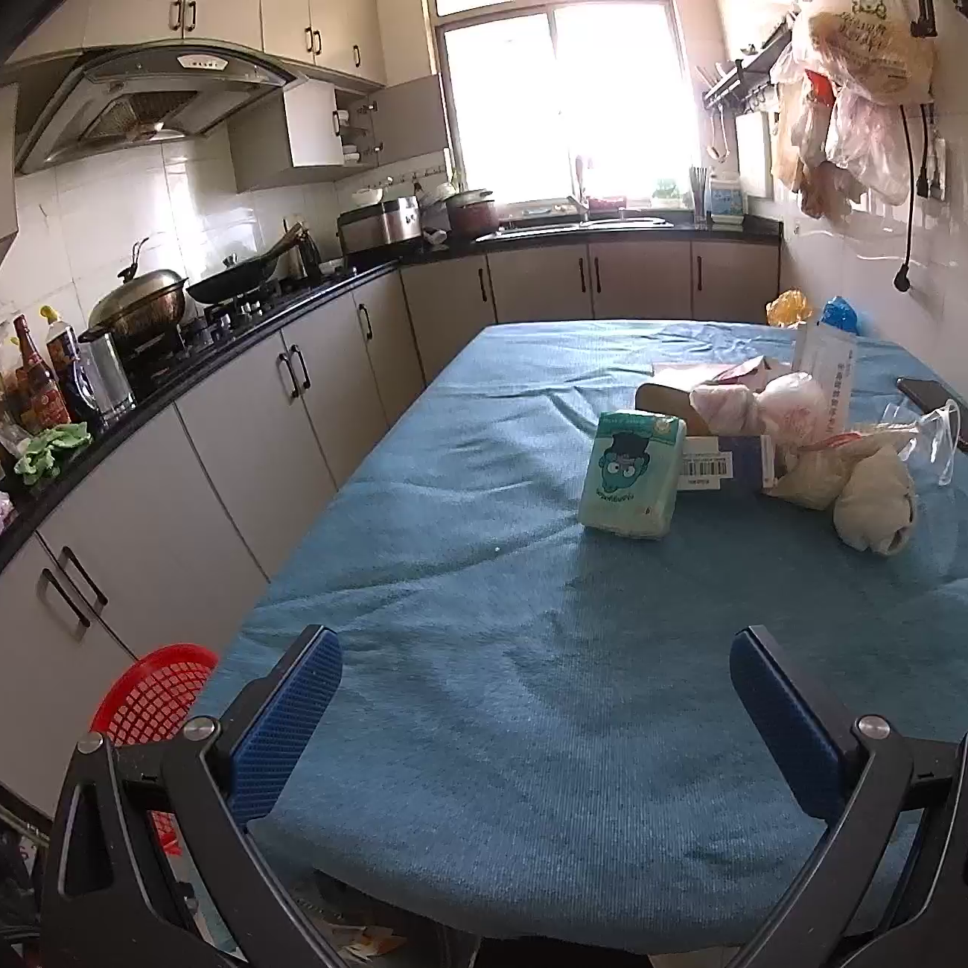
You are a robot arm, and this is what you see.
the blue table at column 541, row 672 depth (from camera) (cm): 21.5
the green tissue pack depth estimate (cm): 27.1
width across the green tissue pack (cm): 5.7
